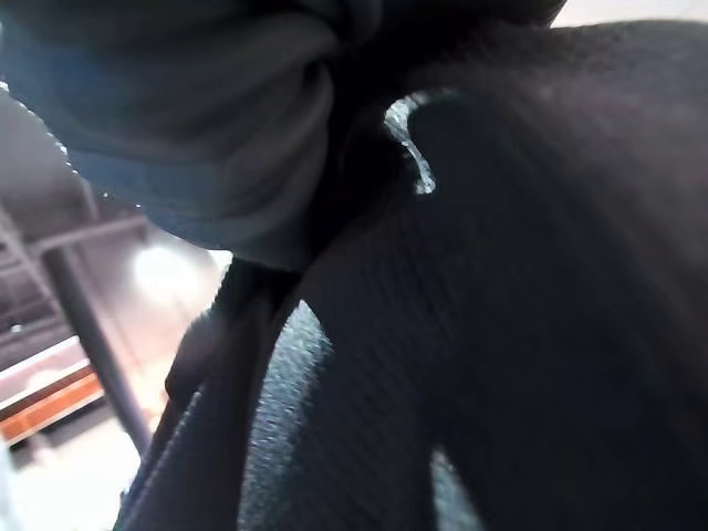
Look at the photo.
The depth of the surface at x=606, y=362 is 4.2 centimeters.
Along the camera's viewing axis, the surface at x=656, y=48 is 5.5 centimeters out.
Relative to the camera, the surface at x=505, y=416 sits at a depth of 4.5 centimeters.
